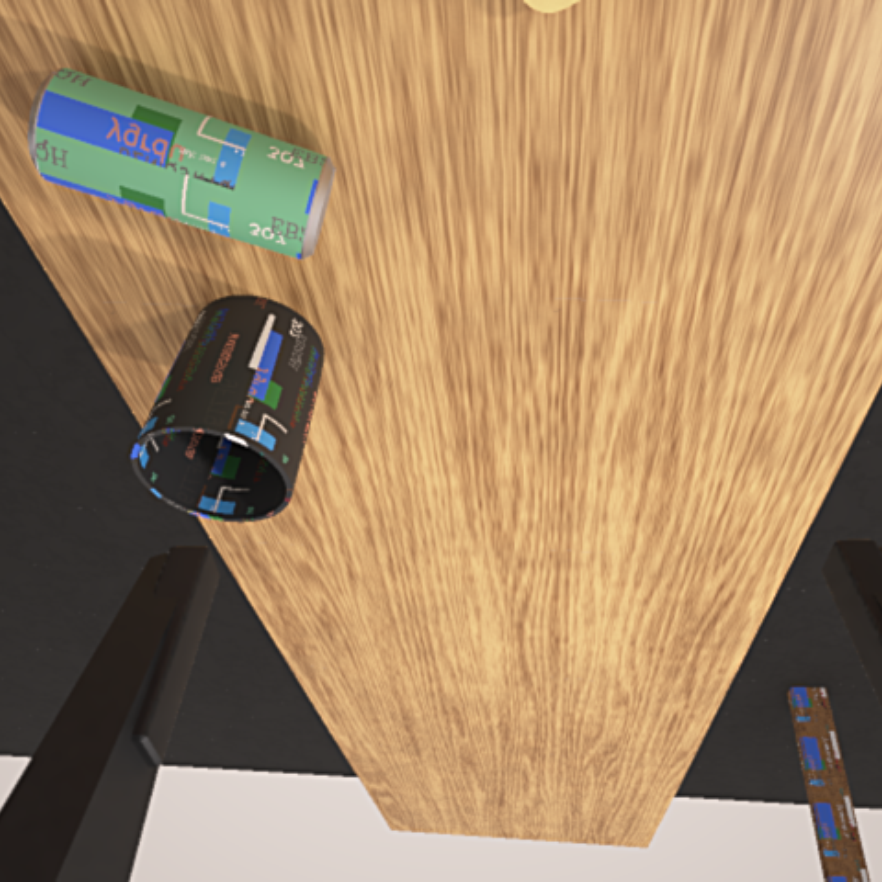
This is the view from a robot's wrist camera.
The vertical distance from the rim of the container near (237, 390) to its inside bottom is 11 cm.
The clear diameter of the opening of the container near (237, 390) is 8 cm.
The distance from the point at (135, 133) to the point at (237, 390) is 14 cm.
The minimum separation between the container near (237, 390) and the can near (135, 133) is 7 cm.
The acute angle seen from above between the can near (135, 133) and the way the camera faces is 77°.
